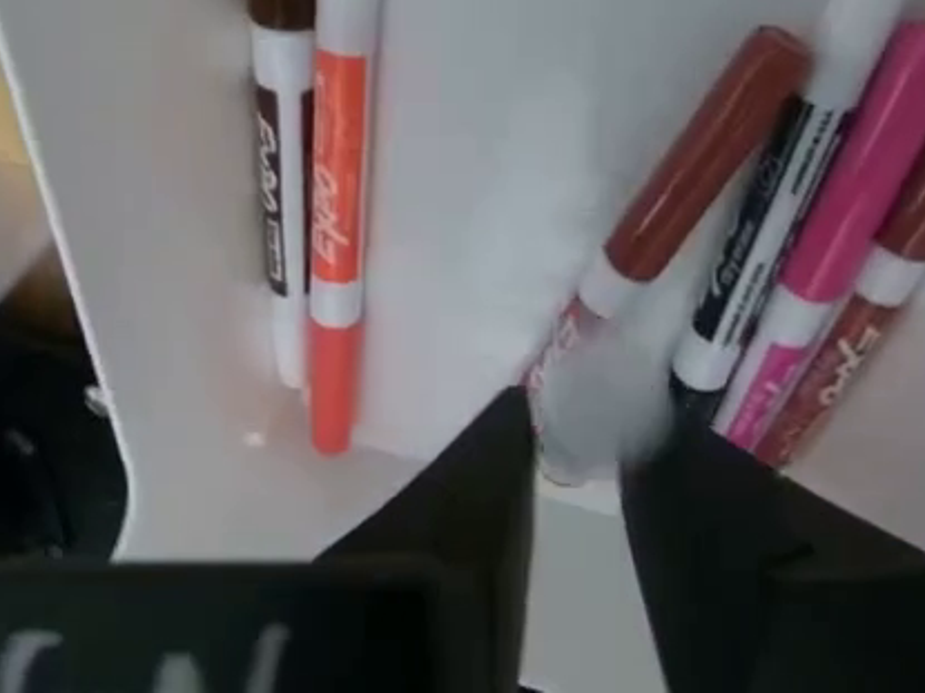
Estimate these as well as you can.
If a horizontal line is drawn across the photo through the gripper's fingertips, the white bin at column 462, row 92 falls above it.
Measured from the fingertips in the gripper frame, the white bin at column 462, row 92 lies 2.0 cm to the left, 4.6 cm up and 3.9 cm forward.
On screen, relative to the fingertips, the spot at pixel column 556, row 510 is lower.
